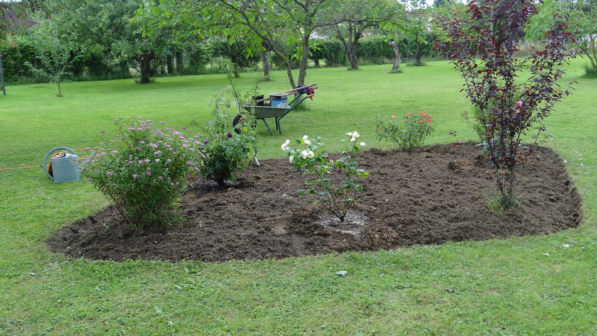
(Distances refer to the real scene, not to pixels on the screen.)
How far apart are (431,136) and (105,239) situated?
5936 millimetres

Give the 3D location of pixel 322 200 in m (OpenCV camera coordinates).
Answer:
(0.23, 0.32, 4.71)

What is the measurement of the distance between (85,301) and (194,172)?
1598mm

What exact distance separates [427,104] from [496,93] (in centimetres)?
797

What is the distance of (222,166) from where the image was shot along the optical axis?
554 centimetres

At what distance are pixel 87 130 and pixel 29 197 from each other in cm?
495

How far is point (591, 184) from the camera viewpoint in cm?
526

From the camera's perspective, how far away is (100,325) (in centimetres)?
295

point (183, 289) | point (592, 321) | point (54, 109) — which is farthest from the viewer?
point (54, 109)

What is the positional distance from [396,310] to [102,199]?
3756mm

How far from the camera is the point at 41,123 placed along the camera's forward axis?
444 inches

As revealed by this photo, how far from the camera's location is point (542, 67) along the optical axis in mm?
4062

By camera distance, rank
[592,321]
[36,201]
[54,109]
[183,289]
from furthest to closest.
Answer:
[54,109] → [36,201] → [183,289] → [592,321]

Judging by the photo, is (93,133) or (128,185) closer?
(128,185)

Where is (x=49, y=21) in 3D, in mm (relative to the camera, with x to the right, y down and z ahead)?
(-11006, -6482, 21078)

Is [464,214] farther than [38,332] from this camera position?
Yes

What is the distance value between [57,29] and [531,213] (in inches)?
762

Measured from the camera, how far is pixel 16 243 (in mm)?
4219

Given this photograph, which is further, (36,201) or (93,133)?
(93,133)

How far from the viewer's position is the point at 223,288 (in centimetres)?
337

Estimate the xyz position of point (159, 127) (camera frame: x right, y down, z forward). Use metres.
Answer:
(-3.14, -0.91, 10.76)

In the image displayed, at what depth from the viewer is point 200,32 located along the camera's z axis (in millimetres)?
10281

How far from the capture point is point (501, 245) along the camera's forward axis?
394 centimetres
